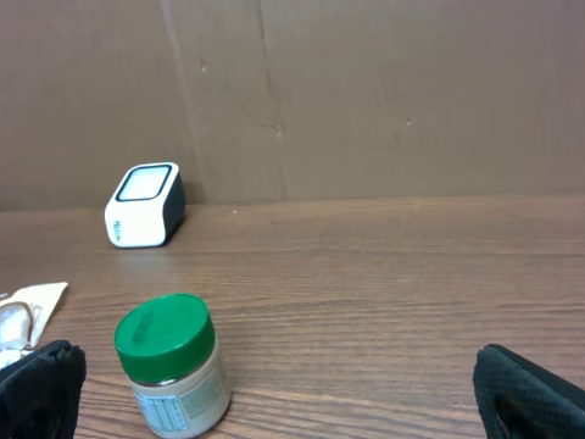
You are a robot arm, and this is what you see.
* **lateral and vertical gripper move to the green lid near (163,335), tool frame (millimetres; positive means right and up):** [-82, -110]
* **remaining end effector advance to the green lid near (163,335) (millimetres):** 134
